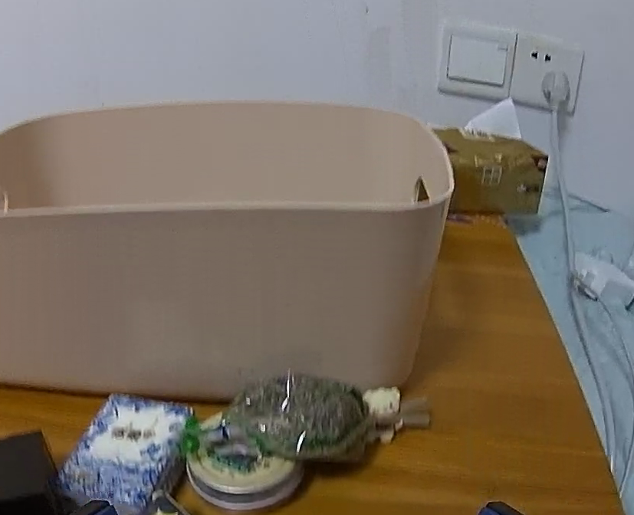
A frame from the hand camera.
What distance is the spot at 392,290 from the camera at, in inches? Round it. 10
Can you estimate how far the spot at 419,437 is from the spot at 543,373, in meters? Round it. 0.10
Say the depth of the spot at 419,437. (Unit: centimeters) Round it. 28
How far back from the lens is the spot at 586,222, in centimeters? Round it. 63
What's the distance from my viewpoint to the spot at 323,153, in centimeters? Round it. 42
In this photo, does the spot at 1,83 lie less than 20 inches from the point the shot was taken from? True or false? false
